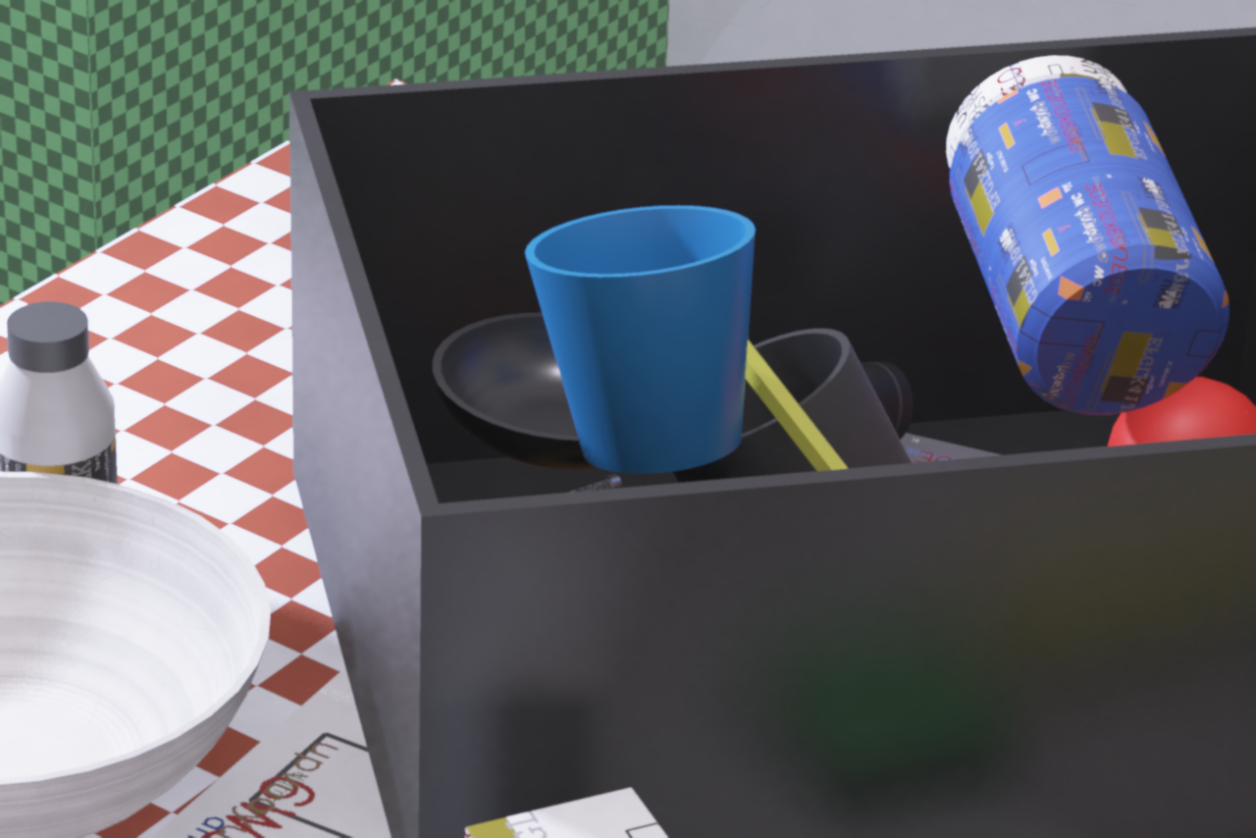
The jar at pixel x=1083, y=237 is at a depth of one hundred fifty-six centimetres.
Seen from the camera, the cup at pixel x=650, y=332 lies at a depth of one hundred forty-five centimetres.
The distance from the camera to point x=1157, y=268 is one hundred fifty-five centimetres.
The camera is separated from point x=224, y=800 by one hundred fifty-three centimetres.
Point x=555, y=414 lies at roughly one hundred fifty-eight centimetres from the camera.
